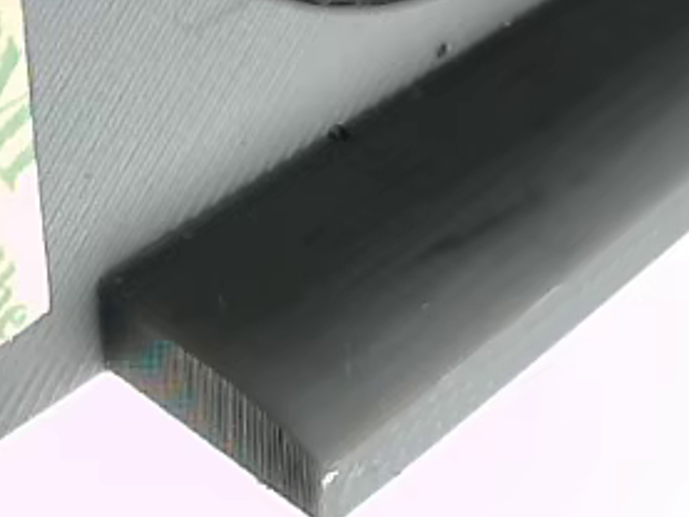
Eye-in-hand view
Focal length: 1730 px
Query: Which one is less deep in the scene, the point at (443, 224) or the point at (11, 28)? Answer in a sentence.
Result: That would be the point at (11, 28).
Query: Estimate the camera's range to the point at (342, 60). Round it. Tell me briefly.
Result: Looks like 13 cm.
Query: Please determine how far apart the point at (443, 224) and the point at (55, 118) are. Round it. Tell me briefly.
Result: About 3 cm, straight-line.
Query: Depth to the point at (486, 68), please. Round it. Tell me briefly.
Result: About 14 cm from the camera.
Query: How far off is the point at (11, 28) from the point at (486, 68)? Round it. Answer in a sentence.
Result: I get 5 cm.
